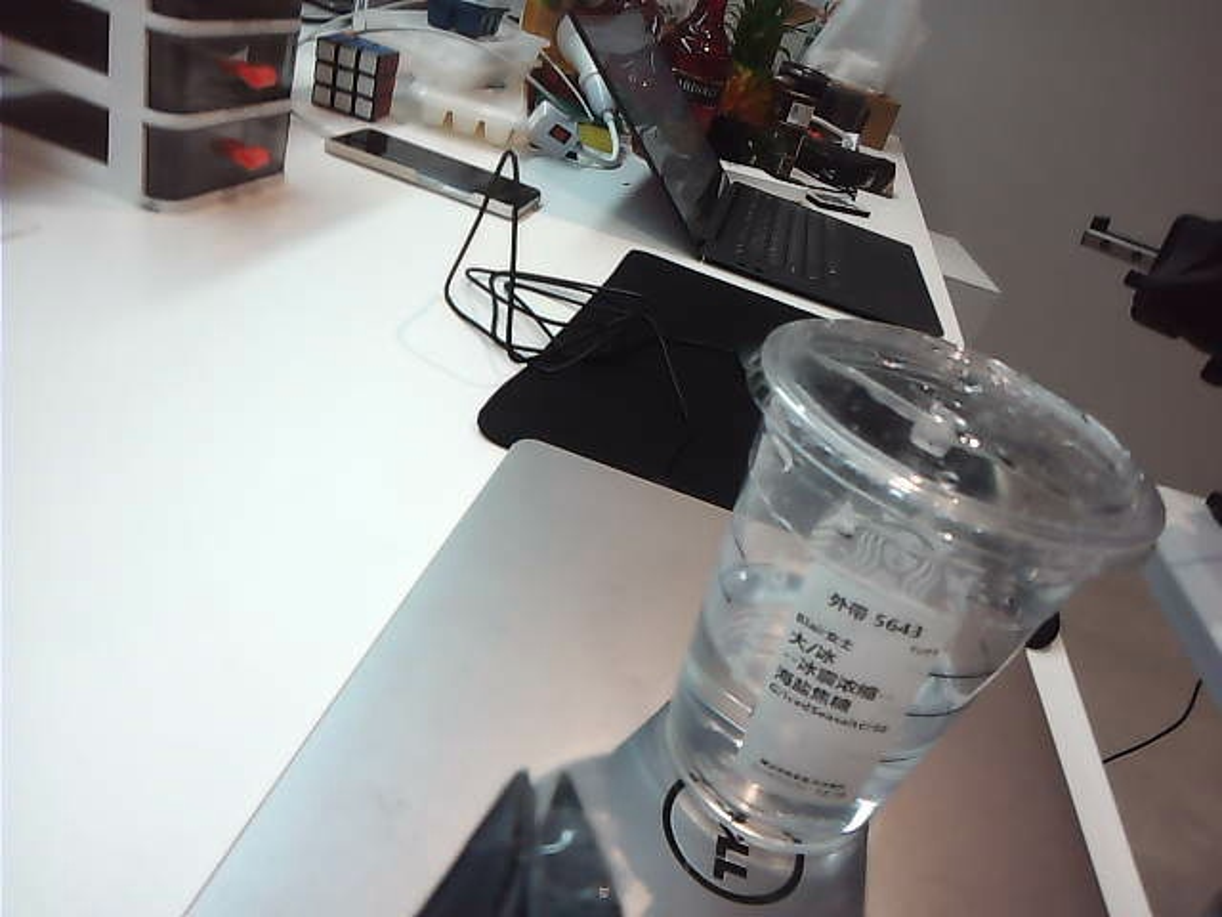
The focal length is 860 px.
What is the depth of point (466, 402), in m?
0.429
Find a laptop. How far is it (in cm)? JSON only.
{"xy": [757, 234], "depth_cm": 81.9}
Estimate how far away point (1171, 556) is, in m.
0.533
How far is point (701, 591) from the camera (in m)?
0.323
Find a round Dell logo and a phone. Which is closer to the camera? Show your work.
Round Dell logo: pixel (736, 870), depth ≈ 22.6 cm
Phone: pixel (371, 148), depth ≈ 69.4 cm
Depths: 22.6 < 69.4
Closer: round Dell logo
